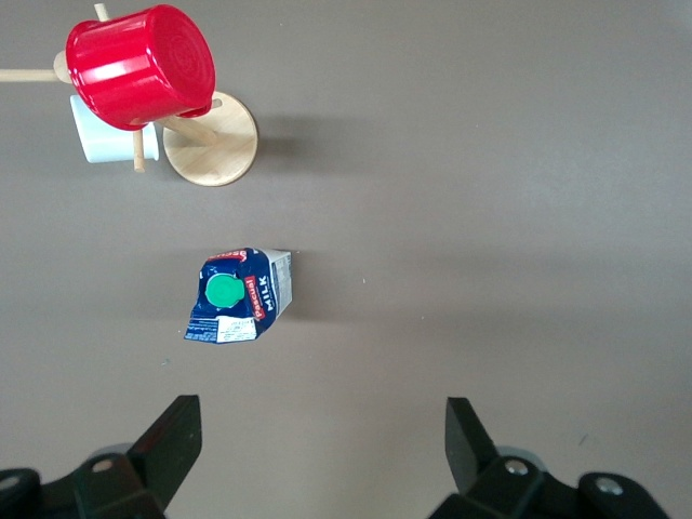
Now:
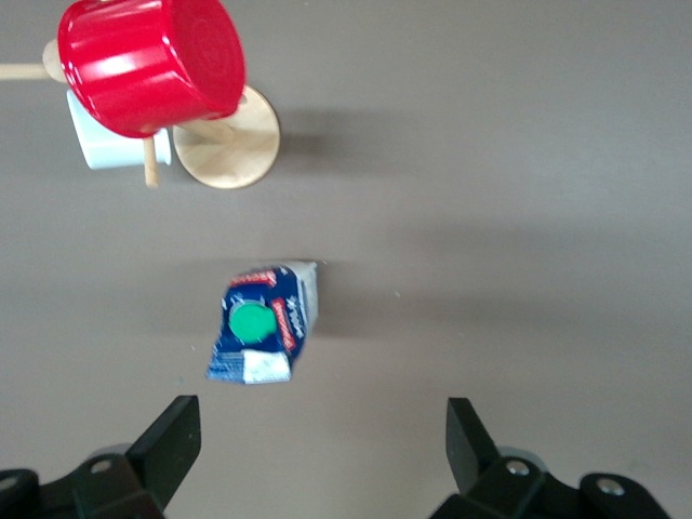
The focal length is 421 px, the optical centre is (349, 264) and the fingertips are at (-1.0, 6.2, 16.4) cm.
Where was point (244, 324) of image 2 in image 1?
[217, 292]
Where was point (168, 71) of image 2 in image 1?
[150, 75]
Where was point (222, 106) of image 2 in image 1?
[195, 103]
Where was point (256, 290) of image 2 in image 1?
[229, 264]
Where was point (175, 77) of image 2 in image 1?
[156, 79]
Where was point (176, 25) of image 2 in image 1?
[157, 39]
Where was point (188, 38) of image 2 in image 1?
[167, 49]
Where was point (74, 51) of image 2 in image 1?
[78, 60]
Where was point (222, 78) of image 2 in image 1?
[194, 80]
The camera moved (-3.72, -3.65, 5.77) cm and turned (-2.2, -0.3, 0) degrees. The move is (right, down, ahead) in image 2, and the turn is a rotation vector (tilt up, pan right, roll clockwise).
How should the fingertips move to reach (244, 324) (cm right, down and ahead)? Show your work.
Same point in image 1: (217, 292)
Lens distortion: small
Corrected for the turn = (217, 292) rotated by (2.2, 0.3, 0) degrees = (220, 276)
Shift in y = 276 - 324 = -48 px
Pixels from centre = 276 - 264 = 12 px
Depth = (focal length · move down - pixels from centre · move ahead) / shift = (421 · (-3.65) - 12 · 5.77) / (-48) = (-1536.65 - 69.24) / (-48) = -1605.89 / (-48) = 33.5 cm
Right of the camera = (x - centre x) · depth / focal length = (244 - 349) · 33.5 / 421 = -8.4 cm
Down from the camera = (y - centre y) · depth / focal length = (324 - 264) · 33.5 / 421 = 4.8 cm
Offset = (right, down, depth) - fingertips = (-8.4, 4.8, 33.5) - (-1.0, 6.2, 16.4) = (-7.4, -1.4, 17.1) cm
Between the fingers? no
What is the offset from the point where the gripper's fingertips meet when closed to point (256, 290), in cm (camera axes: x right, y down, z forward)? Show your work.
Same point in image 1: (229, 264)
Lens distortion: small
Corrected for the turn = (229, 264) rotated by (2.2, 0.3, 0) degrees = (231, 248)
Shift in y = 248 - 290 = -42 px
Pixels from centre = 248 - 264 = -16 px
Depth = (focal length · move down - pixels from centre · move ahead) / shift = (421 · (-3.65) - (-16) · 5.77) / (-42) = (-1536.65 - (-92.32)) / (-42) = -1444.33 / (-42) = 34.4 cm
Right of the camera = (x - centre x) · depth / focal length = (256 - 349) · 34.4 / 421 = -7.6 cm
Down from the camera = (y - centre y) · depth / focal length = (290 - 264) · 34.4 / 421 = 2.1 cm
Offset = (right, down, depth) - fingertips = (-7.6, 2.1, 34.4) - (-1.0, 6.2, 16.4) = (-6.6, -4.1, 18.0) cm
Between the fingers? no
